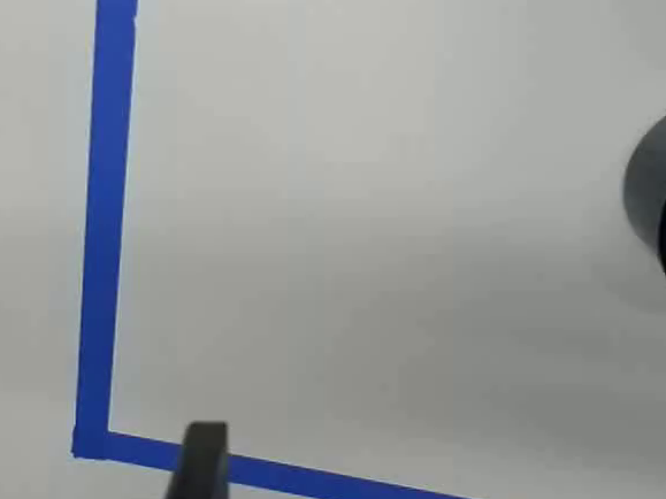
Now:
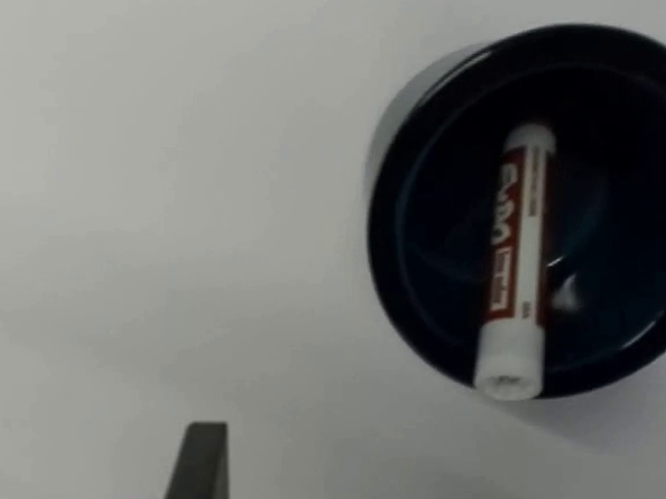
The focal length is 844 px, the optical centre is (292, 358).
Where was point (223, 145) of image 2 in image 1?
[532, 211]
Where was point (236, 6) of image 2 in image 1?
[529, 128]
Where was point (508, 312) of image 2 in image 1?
out of view
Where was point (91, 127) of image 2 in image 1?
[448, 220]
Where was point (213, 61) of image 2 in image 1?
[519, 164]
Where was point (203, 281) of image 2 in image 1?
[531, 295]
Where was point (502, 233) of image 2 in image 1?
out of view
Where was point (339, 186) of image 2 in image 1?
[612, 217]
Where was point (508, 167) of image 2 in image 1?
out of view
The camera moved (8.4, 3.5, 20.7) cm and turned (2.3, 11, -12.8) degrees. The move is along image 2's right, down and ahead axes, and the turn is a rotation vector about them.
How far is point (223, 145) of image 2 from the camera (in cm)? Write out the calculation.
In image 1: (532, 211)
Lens distortion: small
Without the rotation = (532, 211) rotated by (-2.3, -11, 12.8) degrees = (386, 287)
Parallax in x = 386 - 223 = 163 px
Pixels from centre = 386 - 292 = 94 px
Depth = (focal length × move right - pixels from centre × move ahead) / parallax = (844 × 8.4 - 94 × 20.7) / 163 = (7089.6 - 1945.8) / 163 = 5143.8 / 163 = 31.6 cm
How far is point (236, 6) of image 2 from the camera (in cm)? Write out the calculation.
In image 1: (529, 128)
Lens distortion: small
Without the rotation = (529, 128) rotated by (-2.3, -11, 12.8) degrees = (400, 210)
Parallax in y = 210 - 6 = 204 px
Pixels from centre = 210 - 358 = -148 px
Depth = (focal length × move down - pixels from centre × move ahead) / parallax = (844 × 3.5 - (-148) × 20.7) / 204 = (2954 - (-3063.6)) / 204 = 6017.6 / 204 = 29.5 cm
